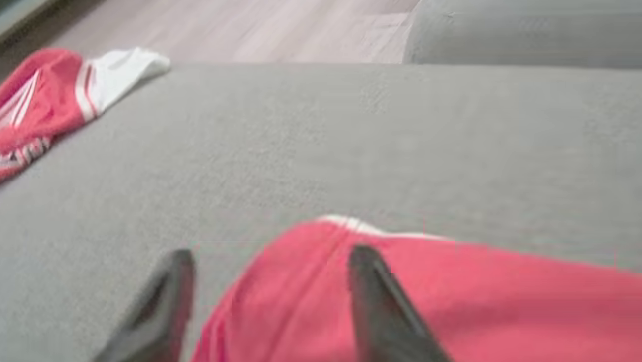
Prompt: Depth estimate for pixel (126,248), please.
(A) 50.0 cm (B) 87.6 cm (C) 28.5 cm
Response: (C)

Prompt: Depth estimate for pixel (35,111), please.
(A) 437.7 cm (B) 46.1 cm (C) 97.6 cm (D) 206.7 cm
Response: (B)

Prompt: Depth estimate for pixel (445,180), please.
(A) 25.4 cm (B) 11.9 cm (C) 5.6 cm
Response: (A)

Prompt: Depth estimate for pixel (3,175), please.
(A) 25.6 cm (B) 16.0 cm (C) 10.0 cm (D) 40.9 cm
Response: (D)

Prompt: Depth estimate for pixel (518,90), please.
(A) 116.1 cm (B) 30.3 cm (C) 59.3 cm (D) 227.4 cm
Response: (B)

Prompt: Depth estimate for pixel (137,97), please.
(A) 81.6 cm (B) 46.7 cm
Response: (B)

